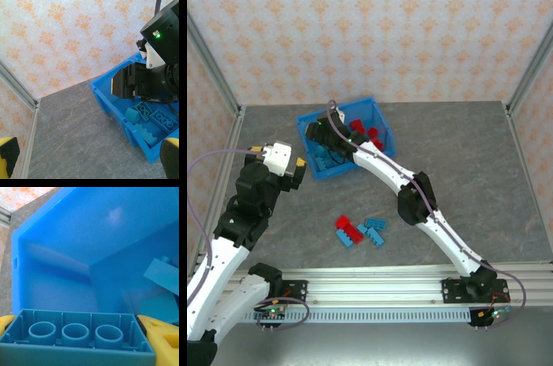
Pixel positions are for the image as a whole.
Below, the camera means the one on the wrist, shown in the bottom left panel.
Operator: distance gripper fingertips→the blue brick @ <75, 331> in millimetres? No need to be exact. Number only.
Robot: 9
